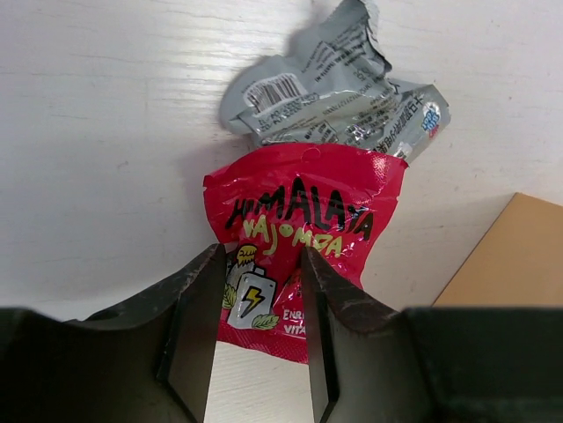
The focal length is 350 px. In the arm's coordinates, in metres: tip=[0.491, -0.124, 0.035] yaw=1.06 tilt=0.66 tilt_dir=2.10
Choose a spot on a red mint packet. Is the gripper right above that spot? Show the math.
Red mint packet: at (286, 197)
Spot straight below the gripper: (262, 253)
Gap right in the picture ≈ 0.005 m
Gap up in the picture ≈ 0.028 m
Picture right, in the arm's axes = (cos(yaw), sin(yaw)) = (cos(1.06), sin(1.06)) = (0.489, 0.872)
Picture up, in the arm's axes = (-sin(yaw), cos(yaw)) = (-0.872, 0.489)
Move = gap right × picture right + gap up × picture up = 0.005 × (0.489, 0.872) + 0.028 × (-0.872, 0.489) = (-0.022, 0.018) m
New position = tip + move = (0.491, -0.124) + (-0.022, 0.018) = (0.469, -0.106) m
Distance to move = √((-0.022)² + 0.018²) = 0.028 m
Lined up (within 0.02 m)? 0.028 ≥ 0.02, so no
